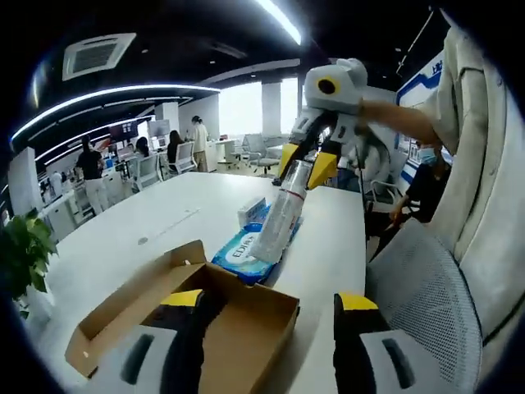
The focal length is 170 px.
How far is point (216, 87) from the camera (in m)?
4.02
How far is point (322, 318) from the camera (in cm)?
24.8
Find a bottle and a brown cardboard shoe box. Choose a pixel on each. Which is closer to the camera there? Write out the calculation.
Bottle: pixel (271, 244), depth ≈ 18.9 cm
Brown cardboard shoe box: pixel (244, 340), depth ≈ 21.4 cm
Depths: 18.9 < 21.4
Answer: bottle
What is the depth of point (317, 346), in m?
0.20
